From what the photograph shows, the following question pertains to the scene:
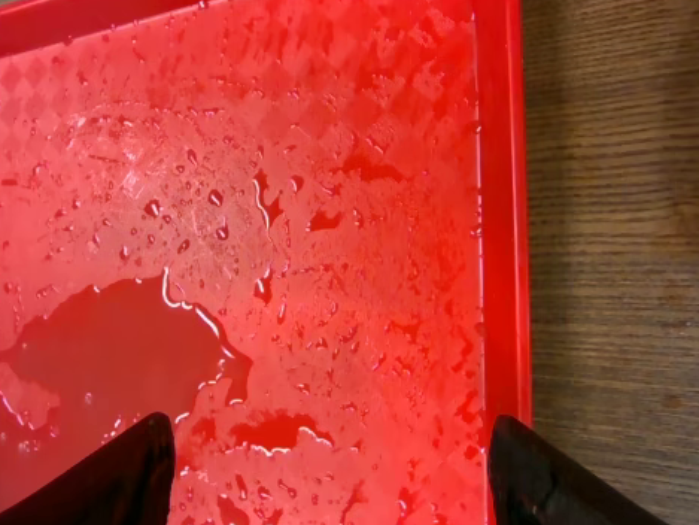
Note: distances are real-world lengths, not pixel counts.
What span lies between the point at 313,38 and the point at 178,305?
121 millimetres

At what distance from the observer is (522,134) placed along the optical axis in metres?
0.15

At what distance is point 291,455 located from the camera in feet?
0.61

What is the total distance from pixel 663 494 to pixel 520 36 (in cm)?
14.5

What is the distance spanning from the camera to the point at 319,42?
0.604ft

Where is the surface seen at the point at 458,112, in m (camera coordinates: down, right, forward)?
(-0.052, 0.038, 0.168)

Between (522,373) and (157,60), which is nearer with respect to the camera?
(522,373)

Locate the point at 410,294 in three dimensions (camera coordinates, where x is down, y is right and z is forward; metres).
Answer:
(0.011, 0.021, 0.172)

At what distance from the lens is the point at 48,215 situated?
0.23m

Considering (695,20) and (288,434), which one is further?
(288,434)

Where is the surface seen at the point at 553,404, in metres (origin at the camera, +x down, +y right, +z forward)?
(0.046, 0.066, 0.158)

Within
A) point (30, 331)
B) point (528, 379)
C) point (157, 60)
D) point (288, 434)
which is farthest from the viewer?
point (30, 331)

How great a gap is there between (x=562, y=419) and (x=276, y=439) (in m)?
0.10

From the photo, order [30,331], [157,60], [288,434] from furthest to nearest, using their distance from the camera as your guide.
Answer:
[30,331]
[157,60]
[288,434]

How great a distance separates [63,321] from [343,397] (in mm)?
141

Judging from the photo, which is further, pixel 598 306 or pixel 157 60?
pixel 157 60

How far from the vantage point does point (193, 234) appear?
201 millimetres

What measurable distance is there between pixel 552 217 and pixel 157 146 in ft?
0.53

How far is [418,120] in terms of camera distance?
17.2 cm

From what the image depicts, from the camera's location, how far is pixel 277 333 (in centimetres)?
18.8

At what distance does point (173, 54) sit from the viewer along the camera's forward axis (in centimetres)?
20.5

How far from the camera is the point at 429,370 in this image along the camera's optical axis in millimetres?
169

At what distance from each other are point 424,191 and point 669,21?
0.09m
